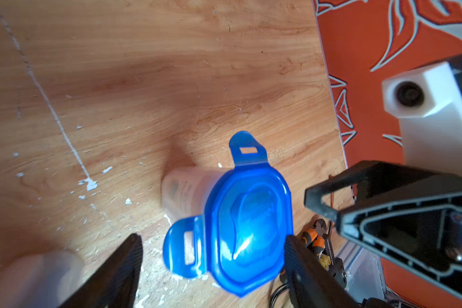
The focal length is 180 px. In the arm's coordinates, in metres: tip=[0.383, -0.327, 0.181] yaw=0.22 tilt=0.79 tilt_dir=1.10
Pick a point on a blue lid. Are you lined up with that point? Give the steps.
Blue lid: pixel (236, 257)
Where the gripper would land if lowered vertically: (146, 195)
Gap right in the picture ≈ 0.026 m
Gap up in the picture ≈ -0.019 m
Picture right, in the arm's axes = (cos(yaw), sin(yaw)) = (cos(0.22), sin(0.22)) = (0.976, 0.218)
Picture up, in the arm's axes = (-sin(yaw), cos(yaw)) = (-0.218, 0.976)
Move = gap right × picture right + gap up × picture up = 0.026 × (0.976, 0.218) + (-0.019) × (-0.218, 0.976) = (0.030, -0.013) m
Target = tip + move = (0.383, -0.327) + (0.030, -0.013) = (0.413, -0.340) m
Distance to move = √(0.030² + (-0.013)²) = 0.033 m
Lined up (within 0.02 m)? 0.033 ≥ 0.02, so no
